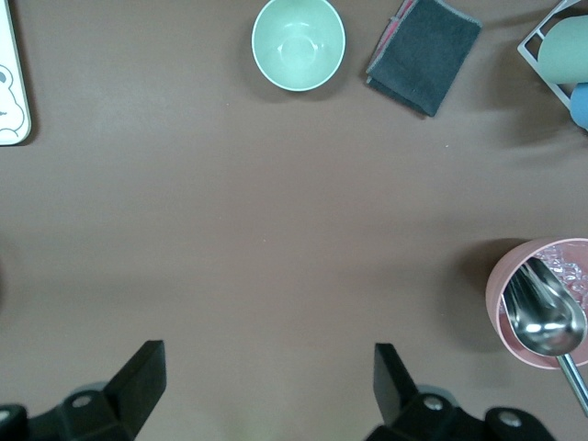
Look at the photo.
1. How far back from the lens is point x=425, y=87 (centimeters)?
Approximately 49.1 centimeters.
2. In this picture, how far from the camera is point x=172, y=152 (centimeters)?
52.9 centimeters or so.
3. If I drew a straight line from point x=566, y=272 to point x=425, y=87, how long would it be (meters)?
Looks like 0.358 meters.
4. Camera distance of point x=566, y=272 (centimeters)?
About 54.2 centimeters.
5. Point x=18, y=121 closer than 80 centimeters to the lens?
yep
